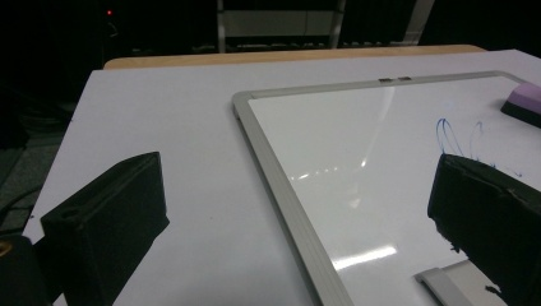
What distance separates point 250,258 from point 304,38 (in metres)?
2.121

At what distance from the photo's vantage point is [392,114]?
31.6 centimetres

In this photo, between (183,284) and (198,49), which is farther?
(198,49)

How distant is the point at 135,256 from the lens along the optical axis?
0.242 feet

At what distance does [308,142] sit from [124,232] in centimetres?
21.2

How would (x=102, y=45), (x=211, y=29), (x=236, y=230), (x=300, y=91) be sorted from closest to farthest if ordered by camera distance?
(x=236, y=230) < (x=300, y=91) < (x=102, y=45) < (x=211, y=29)

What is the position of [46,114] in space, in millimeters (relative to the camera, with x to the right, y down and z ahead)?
(-957, -166, 1177)

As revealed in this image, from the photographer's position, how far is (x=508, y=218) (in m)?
0.065

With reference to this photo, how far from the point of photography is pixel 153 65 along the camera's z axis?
17.13 inches

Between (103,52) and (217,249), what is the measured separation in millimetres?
1387

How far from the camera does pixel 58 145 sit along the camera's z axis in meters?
1.191

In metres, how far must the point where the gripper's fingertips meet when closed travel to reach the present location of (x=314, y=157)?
0.140

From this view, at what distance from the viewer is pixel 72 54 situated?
1.198m

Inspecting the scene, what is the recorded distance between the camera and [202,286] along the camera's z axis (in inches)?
6.50

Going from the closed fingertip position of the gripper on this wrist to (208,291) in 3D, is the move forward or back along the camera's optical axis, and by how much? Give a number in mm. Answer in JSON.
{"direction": "forward", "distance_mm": 51}

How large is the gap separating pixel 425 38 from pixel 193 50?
1.311m

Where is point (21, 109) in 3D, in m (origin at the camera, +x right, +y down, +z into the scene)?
(-1.096, -0.193, 1.210)

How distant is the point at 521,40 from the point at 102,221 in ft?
4.325

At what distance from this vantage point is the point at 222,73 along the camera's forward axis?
0.392 m

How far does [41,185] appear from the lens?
3.348 ft

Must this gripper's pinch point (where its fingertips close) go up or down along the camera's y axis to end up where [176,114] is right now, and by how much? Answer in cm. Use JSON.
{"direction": "up", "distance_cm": 4.9}

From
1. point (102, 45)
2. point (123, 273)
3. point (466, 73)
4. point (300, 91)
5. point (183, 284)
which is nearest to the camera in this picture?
point (123, 273)

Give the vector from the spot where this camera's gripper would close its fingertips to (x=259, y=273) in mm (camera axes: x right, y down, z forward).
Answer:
(-17, 69, 61)

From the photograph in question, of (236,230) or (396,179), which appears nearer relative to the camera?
(236,230)

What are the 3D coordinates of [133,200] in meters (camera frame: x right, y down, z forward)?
(-0.036, 0.013, 0.072)

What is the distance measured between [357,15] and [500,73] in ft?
6.526

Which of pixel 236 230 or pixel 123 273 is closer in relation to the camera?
pixel 123 273
